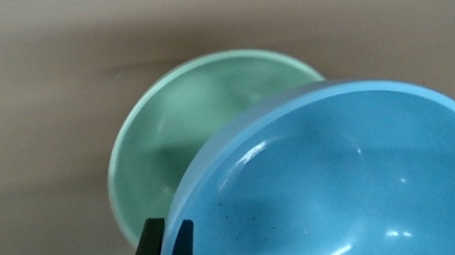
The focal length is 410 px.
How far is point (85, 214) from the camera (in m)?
0.269
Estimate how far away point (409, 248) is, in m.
0.169
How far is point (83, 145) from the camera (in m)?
0.255
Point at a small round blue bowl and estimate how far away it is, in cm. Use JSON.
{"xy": [347, 202], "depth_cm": 18.3}
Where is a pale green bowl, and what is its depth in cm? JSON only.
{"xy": [181, 139], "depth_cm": 25.4}
